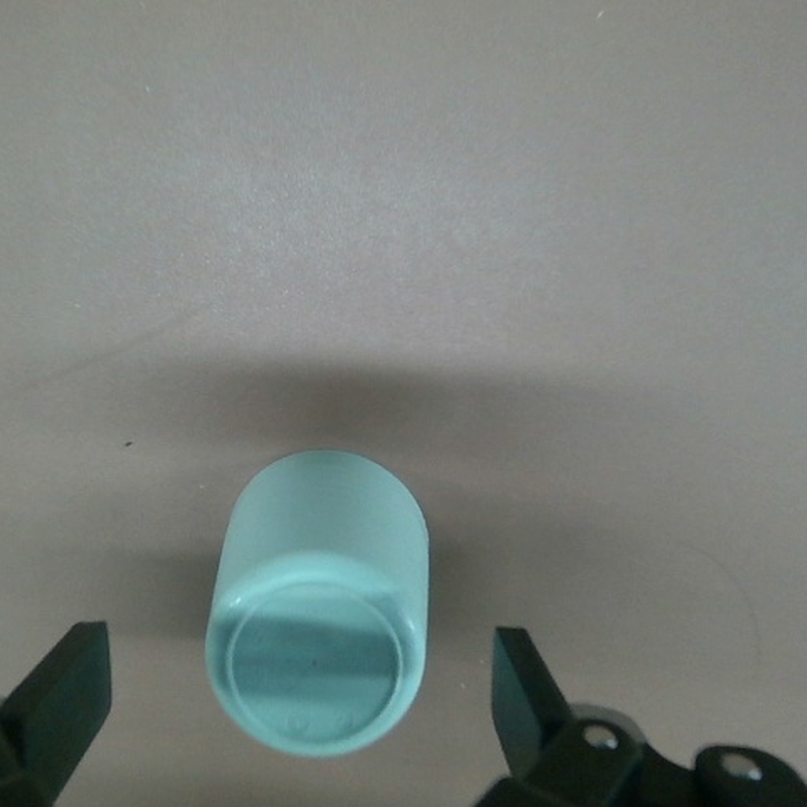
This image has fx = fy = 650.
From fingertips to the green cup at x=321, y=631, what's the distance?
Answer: 0.005 m
